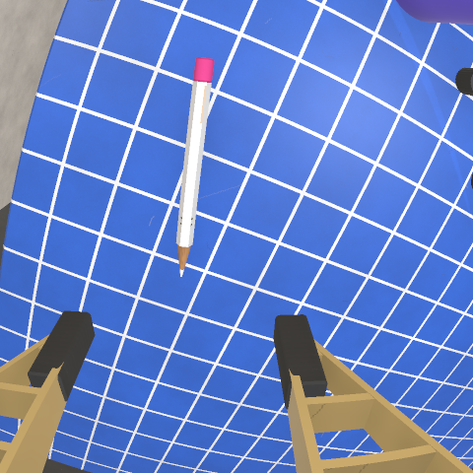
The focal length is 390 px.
gap between jaw tips and the spot at 458,246?
=> Around 266 mm, I'd say.
I'd like to know the vertical offset, gripper frame, from my fingers' line to the pencil at 193,157.
=> Nudge it 12 mm up.
Distance and direction, both horizontal and vertical, from the gripper's aim to the spot at 419,111?
=> Move 142 mm to the right and 45 mm up.
Compute the distance along the gripper's forward axis from the finger tips to the pencil at 193,157.
=> Estimated 151 mm.
